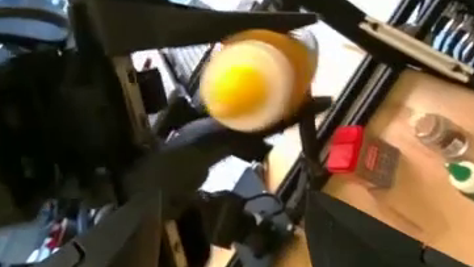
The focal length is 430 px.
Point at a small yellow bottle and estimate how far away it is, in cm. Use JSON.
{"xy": [258, 75], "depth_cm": 13.6}
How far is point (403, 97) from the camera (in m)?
0.620
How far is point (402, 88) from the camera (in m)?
0.629
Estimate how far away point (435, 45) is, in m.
0.639
